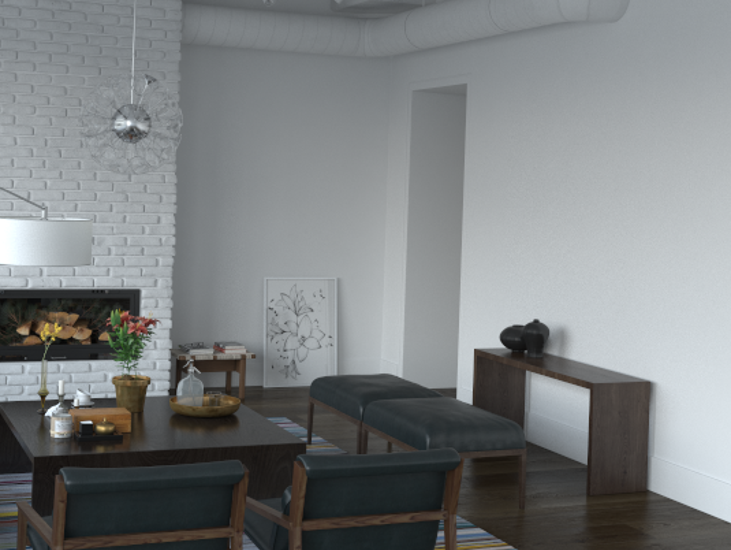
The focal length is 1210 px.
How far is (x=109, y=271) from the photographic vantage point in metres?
8.78

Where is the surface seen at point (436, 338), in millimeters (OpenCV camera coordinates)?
(584, 519, 10111)

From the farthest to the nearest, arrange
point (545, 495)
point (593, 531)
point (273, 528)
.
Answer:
point (545, 495), point (593, 531), point (273, 528)

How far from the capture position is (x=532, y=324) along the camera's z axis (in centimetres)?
767

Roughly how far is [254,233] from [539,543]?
4.59 m

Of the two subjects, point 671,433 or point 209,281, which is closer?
point 671,433

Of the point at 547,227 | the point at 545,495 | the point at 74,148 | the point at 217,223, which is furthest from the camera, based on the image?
the point at 217,223

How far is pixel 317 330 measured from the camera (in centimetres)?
1004

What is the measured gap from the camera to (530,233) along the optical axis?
8155mm

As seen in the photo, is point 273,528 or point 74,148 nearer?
point 273,528

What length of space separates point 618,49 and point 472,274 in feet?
7.44

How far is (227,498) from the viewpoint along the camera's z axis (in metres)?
4.32

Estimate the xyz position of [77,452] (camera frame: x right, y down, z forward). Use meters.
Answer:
(-1.32, 0.81, 5.58)

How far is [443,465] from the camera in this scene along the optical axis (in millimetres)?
4543

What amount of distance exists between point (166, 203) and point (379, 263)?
7.03 ft

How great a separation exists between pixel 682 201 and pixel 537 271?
155cm

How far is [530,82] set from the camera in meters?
8.14

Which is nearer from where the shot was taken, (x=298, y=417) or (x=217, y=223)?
(x=298, y=417)

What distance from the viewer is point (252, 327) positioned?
32.4 feet

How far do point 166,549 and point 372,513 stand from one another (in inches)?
30.6

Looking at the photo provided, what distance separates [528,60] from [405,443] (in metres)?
3.02

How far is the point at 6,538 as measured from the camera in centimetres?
556

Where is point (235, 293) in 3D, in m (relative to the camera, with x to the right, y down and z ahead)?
(-1.05, 0.15, 9.79)
